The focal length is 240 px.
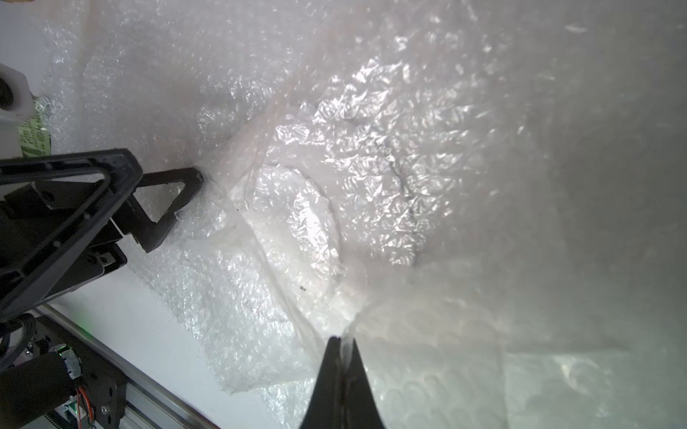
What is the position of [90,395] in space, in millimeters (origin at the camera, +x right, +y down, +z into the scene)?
(-303, 207, 291)

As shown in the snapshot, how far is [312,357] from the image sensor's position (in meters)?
0.177

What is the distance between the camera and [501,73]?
12.6 cm

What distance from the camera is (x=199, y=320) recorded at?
0.742ft

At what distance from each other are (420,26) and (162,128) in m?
0.230

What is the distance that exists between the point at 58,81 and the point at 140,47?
0.159 metres

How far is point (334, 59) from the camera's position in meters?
0.156

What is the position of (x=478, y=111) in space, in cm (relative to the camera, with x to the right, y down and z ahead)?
(7.4, -5.1, 13.1)

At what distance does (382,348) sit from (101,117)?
35.3 centimetres

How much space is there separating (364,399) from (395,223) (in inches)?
3.80

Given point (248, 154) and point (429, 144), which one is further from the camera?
point (248, 154)

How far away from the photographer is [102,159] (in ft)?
0.389

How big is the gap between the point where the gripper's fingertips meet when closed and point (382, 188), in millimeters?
87

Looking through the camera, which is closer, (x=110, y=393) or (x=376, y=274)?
(x=376, y=274)

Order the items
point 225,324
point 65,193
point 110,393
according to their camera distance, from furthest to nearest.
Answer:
1. point 110,393
2. point 225,324
3. point 65,193

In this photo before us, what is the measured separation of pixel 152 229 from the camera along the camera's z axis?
20.8 centimetres

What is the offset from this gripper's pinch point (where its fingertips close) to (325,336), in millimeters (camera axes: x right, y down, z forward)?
(-12, 34, 79)

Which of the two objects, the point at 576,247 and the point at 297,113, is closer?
the point at 576,247

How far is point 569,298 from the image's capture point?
0.123 metres

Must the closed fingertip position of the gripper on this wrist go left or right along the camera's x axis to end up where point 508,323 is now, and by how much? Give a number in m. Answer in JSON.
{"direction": "right", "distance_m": 0.093}

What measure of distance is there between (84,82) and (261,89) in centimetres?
24.8

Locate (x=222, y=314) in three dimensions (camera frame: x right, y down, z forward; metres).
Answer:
(-0.105, 0.083, 0.211)

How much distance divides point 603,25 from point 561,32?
15mm

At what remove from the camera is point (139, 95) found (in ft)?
0.767

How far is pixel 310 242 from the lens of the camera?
6.59 inches

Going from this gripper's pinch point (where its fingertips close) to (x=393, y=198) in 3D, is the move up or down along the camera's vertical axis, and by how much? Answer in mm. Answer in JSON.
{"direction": "up", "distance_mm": 59}

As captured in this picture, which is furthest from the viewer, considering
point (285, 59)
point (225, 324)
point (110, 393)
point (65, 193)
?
point (110, 393)
